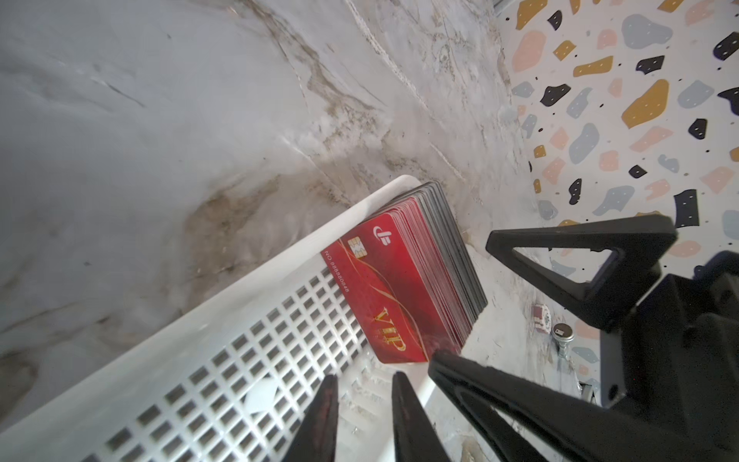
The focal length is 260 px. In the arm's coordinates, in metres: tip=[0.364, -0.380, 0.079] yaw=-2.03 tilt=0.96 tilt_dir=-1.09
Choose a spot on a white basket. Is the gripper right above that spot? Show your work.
White basket: pixel (160, 406)
Going straight down, the gripper lands at: (294, 364)
Error right in the picture ≈ -0.055 m
Error up in the picture ≈ -0.008 m
Picture right, in the arm's axes = (cos(yaw), sin(yaw)) = (cos(-2.03), sin(-2.03)) = (-0.443, -0.896)
Picture up, in the arm's axes = (-sin(yaw), cos(yaw)) = (0.896, -0.443)
Move = error right × picture right + error up × picture up = -0.055 × (-0.443, -0.896) + (-0.008) × (0.896, -0.443) = (0.017, 0.053) m
Target = tip + move = (0.364, -0.380) + (0.017, 0.053) = (0.381, -0.327) m
Length of the move = √(0.017² + 0.053²) = 0.056 m
Lined up (within 0.02 m)? 0.056 ≥ 0.02, so no
